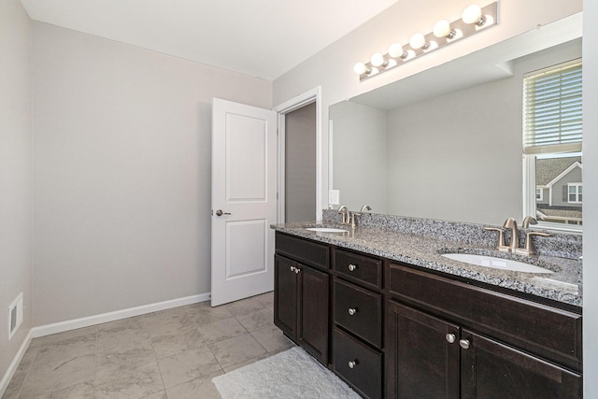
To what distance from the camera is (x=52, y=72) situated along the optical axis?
2.24m

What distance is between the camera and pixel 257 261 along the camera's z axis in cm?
310

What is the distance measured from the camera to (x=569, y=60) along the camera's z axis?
1223mm

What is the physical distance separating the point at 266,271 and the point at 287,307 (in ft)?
3.82

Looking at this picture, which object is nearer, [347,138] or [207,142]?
[347,138]

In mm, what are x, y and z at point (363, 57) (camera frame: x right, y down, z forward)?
(484, -1075, 2197)

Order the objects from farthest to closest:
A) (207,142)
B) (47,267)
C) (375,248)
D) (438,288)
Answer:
1. (207,142)
2. (47,267)
3. (375,248)
4. (438,288)

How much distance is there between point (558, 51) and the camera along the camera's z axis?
1.26 m

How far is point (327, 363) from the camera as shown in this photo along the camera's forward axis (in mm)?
1700

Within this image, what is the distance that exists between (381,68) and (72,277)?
2872 mm

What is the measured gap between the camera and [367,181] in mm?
2160

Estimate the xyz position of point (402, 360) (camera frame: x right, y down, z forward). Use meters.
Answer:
(0.45, 0.70, 1.26)

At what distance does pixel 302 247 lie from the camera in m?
1.89

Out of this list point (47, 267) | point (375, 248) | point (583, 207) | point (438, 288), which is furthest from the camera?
point (47, 267)

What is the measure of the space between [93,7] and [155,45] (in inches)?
21.5

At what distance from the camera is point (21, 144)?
1.96m

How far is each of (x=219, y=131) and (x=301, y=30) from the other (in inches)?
45.3

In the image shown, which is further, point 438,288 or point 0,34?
point 0,34

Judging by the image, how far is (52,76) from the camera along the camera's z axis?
7.34 ft

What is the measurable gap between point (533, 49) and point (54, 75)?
3113 mm

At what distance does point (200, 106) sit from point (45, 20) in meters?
1.24

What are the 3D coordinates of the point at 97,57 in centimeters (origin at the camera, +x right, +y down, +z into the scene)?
(-167, -118, 241)

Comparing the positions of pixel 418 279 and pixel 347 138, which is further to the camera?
pixel 347 138
